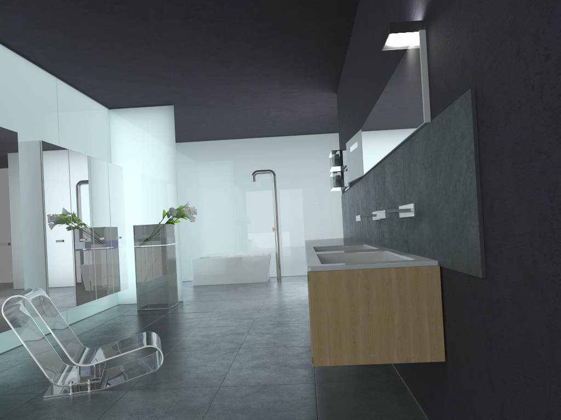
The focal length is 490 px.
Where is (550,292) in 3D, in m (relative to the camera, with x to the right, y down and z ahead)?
(0.84, 0.22, 1.50)

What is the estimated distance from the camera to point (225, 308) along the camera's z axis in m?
8.24

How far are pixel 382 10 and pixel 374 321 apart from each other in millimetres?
2695

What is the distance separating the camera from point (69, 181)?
6.78 m

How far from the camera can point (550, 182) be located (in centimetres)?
147

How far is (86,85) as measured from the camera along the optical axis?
25.9 feet

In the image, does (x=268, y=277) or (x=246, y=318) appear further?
(x=268, y=277)

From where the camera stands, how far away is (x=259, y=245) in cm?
1304

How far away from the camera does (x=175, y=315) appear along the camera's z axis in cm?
775

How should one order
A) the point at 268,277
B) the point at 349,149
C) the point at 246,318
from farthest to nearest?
the point at 268,277, the point at 246,318, the point at 349,149

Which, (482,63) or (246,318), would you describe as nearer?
(482,63)

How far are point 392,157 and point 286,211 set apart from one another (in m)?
9.20

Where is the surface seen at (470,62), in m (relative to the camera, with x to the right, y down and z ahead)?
(0.81, -0.68, 2.08)

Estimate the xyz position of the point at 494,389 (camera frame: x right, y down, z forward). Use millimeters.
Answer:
(884, 700, 2008)

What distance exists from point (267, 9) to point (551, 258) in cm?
482

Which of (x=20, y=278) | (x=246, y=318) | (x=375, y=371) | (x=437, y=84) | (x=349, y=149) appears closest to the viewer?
(x=437, y=84)

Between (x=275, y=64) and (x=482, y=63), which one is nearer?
(x=482, y=63)

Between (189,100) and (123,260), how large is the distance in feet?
10.5

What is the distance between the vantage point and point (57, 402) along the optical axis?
12.8 feet

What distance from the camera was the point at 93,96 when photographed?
8.51m

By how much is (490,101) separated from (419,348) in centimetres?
142

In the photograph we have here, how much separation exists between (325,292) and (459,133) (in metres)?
1.10

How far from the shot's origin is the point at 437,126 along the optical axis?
2.56 metres
